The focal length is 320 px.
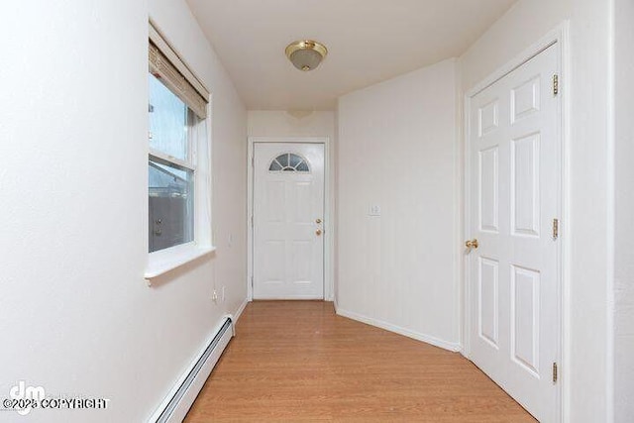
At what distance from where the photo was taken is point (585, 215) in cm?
140

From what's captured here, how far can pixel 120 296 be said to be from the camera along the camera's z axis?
118 centimetres

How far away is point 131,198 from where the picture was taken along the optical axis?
1.27m

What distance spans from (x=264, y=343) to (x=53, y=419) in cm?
185

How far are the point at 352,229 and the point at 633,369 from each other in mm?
2229

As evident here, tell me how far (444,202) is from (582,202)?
1157 millimetres

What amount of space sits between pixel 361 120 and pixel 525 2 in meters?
1.61

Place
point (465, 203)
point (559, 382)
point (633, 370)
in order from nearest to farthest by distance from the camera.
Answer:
point (633, 370), point (559, 382), point (465, 203)

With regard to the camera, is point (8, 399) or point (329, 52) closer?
point (8, 399)

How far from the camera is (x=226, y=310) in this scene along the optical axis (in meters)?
2.77

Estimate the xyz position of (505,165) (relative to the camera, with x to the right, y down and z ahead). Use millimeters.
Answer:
(1140, -275, 1934)

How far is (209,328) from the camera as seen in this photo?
2.27 metres

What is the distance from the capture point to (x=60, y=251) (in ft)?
2.95

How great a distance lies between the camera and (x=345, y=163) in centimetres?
332

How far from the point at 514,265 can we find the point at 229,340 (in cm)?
215

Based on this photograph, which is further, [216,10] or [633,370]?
[216,10]

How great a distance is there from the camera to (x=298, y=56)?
7.73ft

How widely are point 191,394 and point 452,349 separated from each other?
1888 millimetres

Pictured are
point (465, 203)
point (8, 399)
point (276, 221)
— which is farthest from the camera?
point (276, 221)

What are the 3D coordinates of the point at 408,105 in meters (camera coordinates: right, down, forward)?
(0.80, -0.93, 2.80)

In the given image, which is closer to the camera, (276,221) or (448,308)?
(448,308)

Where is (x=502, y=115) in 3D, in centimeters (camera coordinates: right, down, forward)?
(114, -59, 196)

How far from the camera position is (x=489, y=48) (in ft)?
6.83
